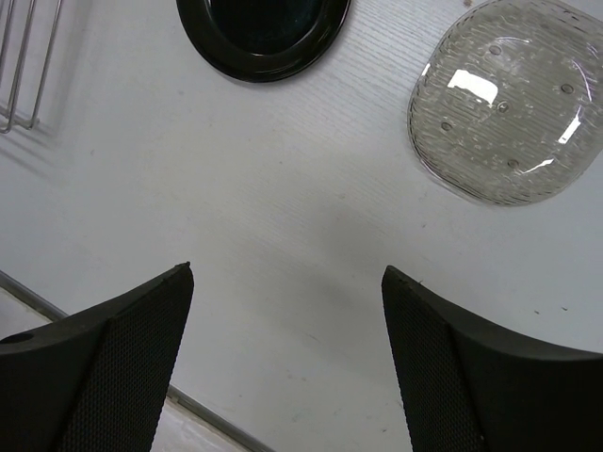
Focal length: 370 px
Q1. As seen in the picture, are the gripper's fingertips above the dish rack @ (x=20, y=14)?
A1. no

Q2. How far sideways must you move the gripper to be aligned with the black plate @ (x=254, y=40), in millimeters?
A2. left: 36 millimeters

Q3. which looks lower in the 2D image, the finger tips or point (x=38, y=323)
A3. point (x=38, y=323)

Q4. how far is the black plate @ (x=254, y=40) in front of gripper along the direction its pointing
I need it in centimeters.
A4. 24.5 centimeters

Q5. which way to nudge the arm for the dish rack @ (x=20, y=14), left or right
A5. left

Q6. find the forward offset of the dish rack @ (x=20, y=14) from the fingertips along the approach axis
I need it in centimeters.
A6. 31.5 centimeters

